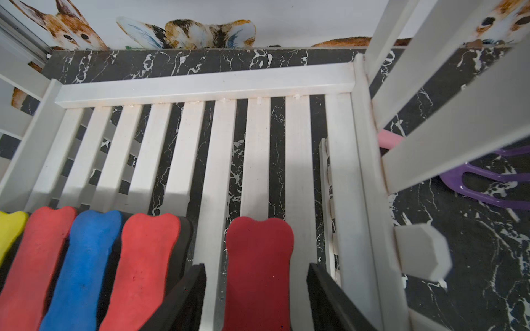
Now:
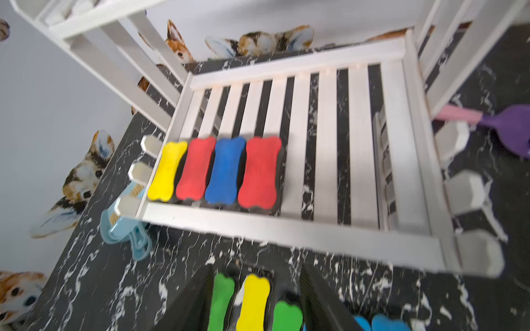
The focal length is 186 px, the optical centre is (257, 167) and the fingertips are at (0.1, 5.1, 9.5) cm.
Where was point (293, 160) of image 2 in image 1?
[205, 244]
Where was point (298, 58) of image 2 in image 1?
[220, 76]
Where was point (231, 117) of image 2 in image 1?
[120, 158]
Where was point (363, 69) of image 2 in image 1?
[303, 102]
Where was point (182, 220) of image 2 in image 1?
out of view
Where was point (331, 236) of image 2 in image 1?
out of view
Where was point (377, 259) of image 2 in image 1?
out of view
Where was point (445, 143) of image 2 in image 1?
[410, 246]
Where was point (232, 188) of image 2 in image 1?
[89, 321]
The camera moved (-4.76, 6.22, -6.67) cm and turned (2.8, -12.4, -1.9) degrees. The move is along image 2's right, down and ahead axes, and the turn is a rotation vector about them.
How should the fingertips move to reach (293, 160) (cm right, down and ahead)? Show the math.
Match in image 1: (205, 244)
Lens distortion: small
Without the rotation = (205, 244) rotated by (-2.8, 12.4, 1.9) degrees = (243, 251)
Shift in y = 251 − 160 = 91 px
Pixels from centre = 251 − 167 = 84 px
Depth = (focal length × move down − pixels from centre × move ahead) ÷ shift = (186 × 6.22 − 84 × (-6.67)) ÷ 91 = (1156.92 − (-560.28)) ÷ 91 = 1717.2 ÷ 91 = 18.9 cm
Right of the camera = (x − centre x) × depth ÷ focal length = (293 − 257) × 18.9 ÷ 186 = 3.7 cm
Down from the camera = (y − centre y) × depth ÷ focal length = (160 − 167) × 18.9 ÷ 186 = -0.7 cm
Offset = (right, down, depth) − fingertips = (3.7, -0.7, 18.9) − (0.1, 5.1, 9.5) = (3.6, -5.8, 9.4) cm
If I closed now, would that point be between the fingertips? no
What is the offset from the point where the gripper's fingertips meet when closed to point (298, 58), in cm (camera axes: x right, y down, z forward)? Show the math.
Match in image 1: (220, 76)
Lens distortion: small
Without the rotation = (220, 76) rotated by (-2.8, 12.4, 1.9) degrees = (264, 88)
Shift in x = 264 − 298 = -34 px
Pixels from centre = 264 − 257 = 7 px
Depth = (focal length × move right − pixels from centre × move ahead) ÷ shift = (186 × (-4.76) − 7 × (-6.67)) ÷ (-34) = (-885.36 − (-46.69)) ÷ (-34) = -838.67 ÷ (-34) = 24.7 cm
Right of the camera ≈ 5.5 cm
Down from the camera ≈ -13.6 cm
Offset = (right, down, depth) − fingertips = (5.5, -13.6, 24.7) − (0.1, 5.1, 9.5) = (5.4, -18.7, 15.2) cm
If I closed now, would that point be between the fingertips? no
